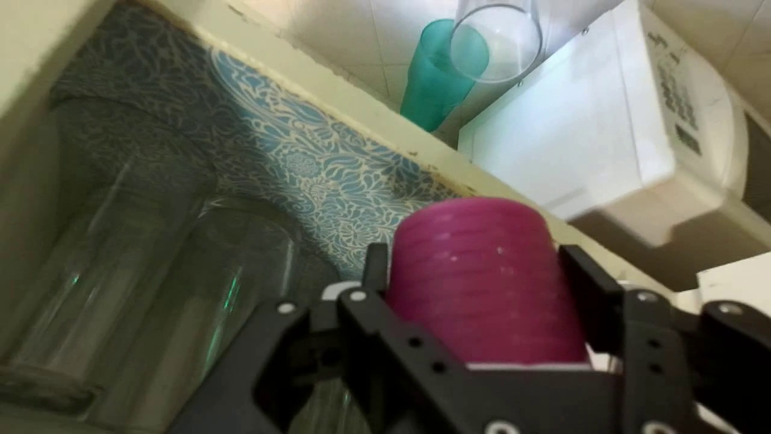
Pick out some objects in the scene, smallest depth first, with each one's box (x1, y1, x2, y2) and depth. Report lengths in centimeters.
clear drinking glass: [0, 98, 215, 415], 23.4 cm
clear drinking glass: [88, 198, 301, 433], 26.2 cm
white microwave: [458, 0, 771, 291], 40.1 cm
clear drinking glass: [450, 0, 543, 83], 43.3 cm
teal cup: [400, 19, 489, 132], 53.6 cm

